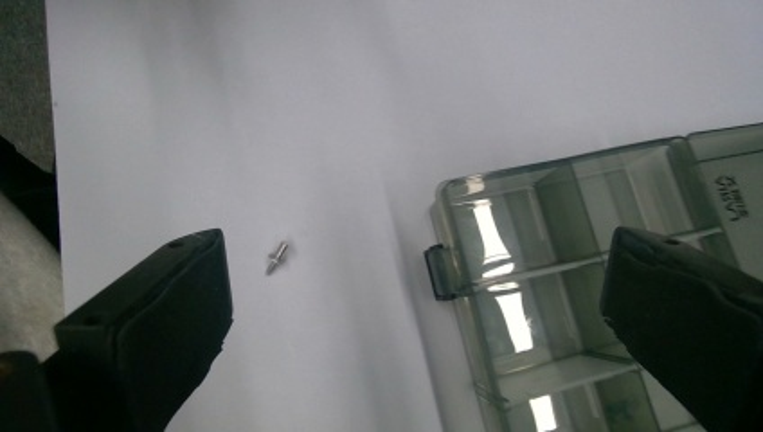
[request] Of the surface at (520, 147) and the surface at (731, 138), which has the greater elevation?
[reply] surface at (731, 138)
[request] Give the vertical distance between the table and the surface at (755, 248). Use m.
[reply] 0.016
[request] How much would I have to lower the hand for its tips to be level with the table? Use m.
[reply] 0.099
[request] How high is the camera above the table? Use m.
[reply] 0.209
